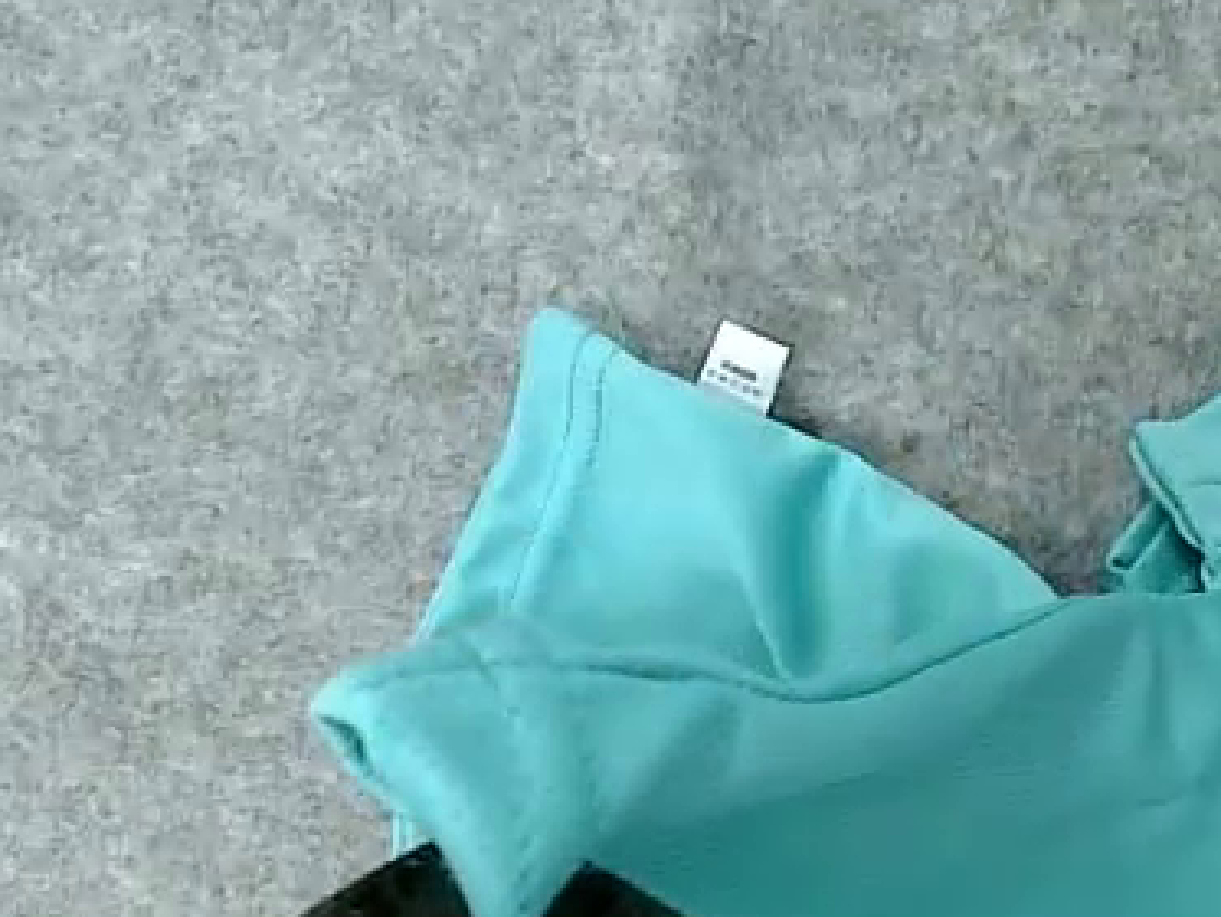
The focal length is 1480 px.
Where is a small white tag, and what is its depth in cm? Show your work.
Location: (747, 365)
Edge pixels: (707, 350), (779, 382)
Size in the image = √((779 - 707)² + (382 - 350)²) = 79 px
Physical size ≈ 1.6 cm
Distance from the camera = focal length × physical size / size in the image = 1480 × 1.6 / 79 = 30.0 cm
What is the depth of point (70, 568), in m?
0.345
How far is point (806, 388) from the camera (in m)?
0.307
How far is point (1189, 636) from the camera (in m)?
0.266
